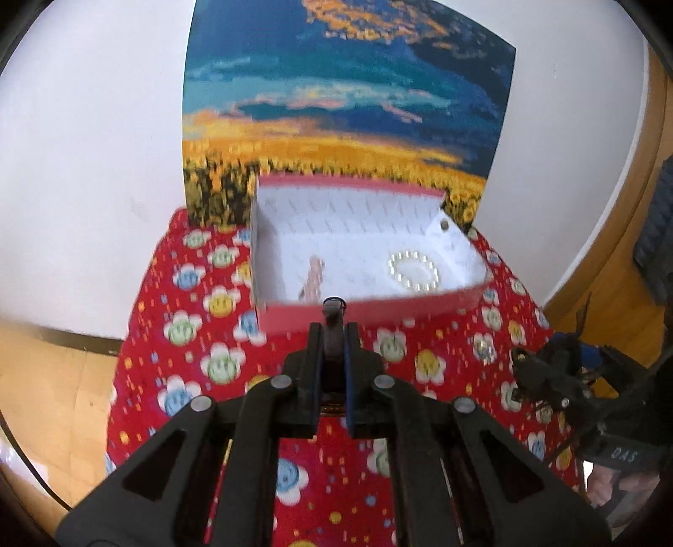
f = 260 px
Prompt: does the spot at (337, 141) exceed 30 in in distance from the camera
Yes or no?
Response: No

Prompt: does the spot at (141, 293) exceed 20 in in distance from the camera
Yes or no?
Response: No

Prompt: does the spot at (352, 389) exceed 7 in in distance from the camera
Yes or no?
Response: No

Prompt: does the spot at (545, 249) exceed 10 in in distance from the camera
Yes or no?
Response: Yes

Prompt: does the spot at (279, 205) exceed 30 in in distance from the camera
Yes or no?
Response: No

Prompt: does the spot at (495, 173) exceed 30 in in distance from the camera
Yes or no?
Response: No

